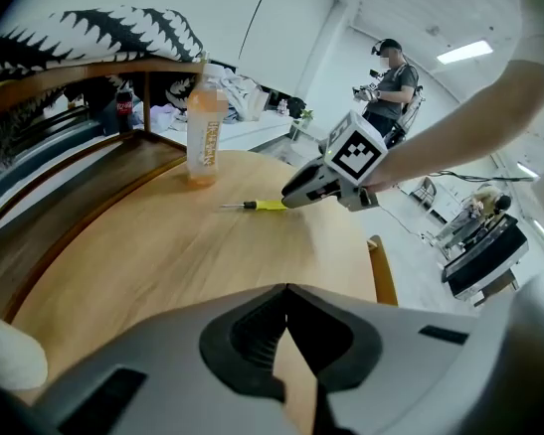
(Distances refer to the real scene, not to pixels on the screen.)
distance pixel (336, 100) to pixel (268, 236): 358.2 cm
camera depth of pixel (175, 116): 57.1 cm
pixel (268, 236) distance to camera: 26.3 cm
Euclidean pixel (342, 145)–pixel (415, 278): 152.0 cm
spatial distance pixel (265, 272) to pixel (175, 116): 80.1 cm
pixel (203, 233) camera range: 22.7 cm
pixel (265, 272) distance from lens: 21.6 cm
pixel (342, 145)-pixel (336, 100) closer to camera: pixel (342, 145)
